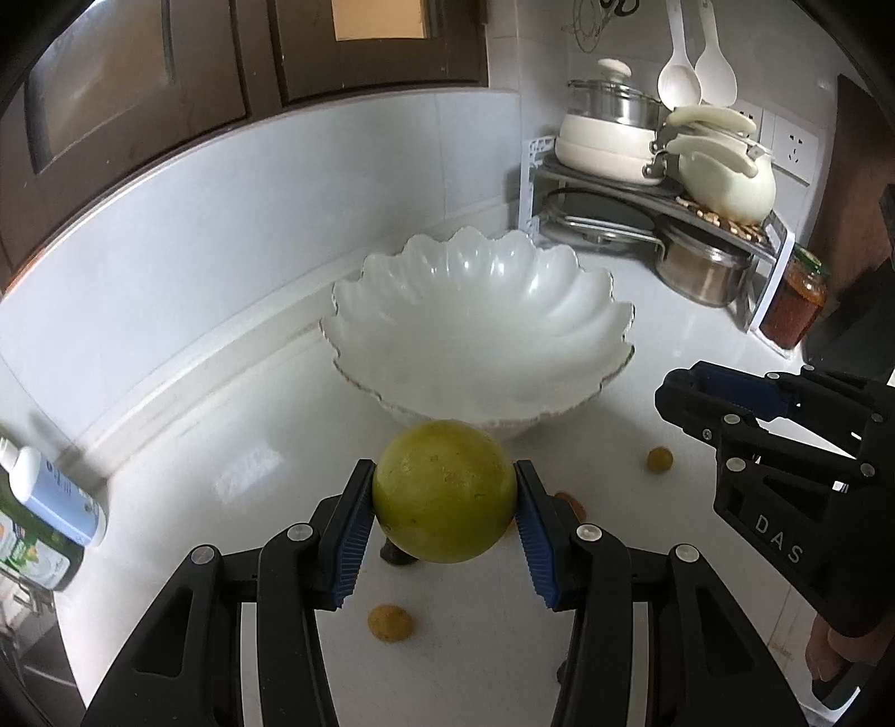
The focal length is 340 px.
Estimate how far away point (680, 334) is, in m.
0.350
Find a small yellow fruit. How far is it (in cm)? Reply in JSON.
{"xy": [390, 622], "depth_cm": 16.6}
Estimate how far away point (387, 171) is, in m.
0.361
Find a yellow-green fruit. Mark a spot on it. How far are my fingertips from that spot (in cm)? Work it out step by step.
Where the fingertips would meet: pixel (442, 468), depth ≈ 13.1 cm
Yellow-green fruit: pixel (442, 480), depth ≈ 8.9 cm
Forward = object depth - fingertip depth = 8.9 - 13.1 = -4.2 cm
Right of the fingertips ≈ 0.0 cm
Down from the fingertips ≈ -0.8 cm
Straight-line distance = √(forward² + right² + down²) = √((-4.2)² + 0.0² + (-0.8)²) = 4.3 cm
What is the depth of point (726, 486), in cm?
7.4
